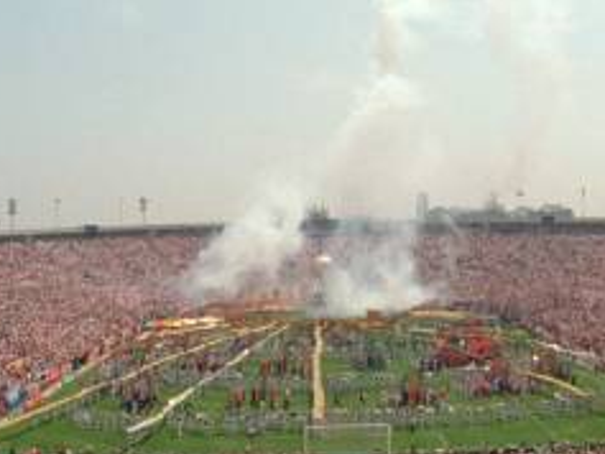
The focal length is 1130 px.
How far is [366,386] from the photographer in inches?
1982

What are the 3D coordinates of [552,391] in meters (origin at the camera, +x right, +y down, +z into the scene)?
(10.82, 7.13, 48.16)

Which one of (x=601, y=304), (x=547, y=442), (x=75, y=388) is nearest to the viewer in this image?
(x=547, y=442)

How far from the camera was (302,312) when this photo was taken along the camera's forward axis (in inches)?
3051

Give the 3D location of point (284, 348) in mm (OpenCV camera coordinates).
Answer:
(-949, 6571, 60610)

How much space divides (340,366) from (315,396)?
8.29 metres

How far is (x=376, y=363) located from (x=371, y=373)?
2.61 m

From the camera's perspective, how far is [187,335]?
218 ft

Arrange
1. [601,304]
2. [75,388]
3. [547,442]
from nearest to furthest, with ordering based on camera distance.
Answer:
[547,442]
[75,388]
[601,304]

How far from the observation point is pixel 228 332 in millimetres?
66640

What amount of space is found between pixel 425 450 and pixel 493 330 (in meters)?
27.3

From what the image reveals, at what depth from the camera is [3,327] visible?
63.5 m

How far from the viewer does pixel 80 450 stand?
40.8 meters

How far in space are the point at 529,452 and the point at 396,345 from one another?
2417 centimetres

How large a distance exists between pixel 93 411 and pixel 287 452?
410 inches

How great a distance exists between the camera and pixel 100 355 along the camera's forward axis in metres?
62.4

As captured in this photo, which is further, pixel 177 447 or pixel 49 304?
pixel 49 304

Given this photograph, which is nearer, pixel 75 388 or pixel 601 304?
pixel 75 388

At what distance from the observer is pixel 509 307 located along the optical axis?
75698mm

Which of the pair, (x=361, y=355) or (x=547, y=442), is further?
(x=361, y=355)

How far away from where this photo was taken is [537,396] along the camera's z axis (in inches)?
1865

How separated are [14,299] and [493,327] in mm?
31017

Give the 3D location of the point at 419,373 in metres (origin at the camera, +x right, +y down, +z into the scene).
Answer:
(5.59, 7.01, 53.24)
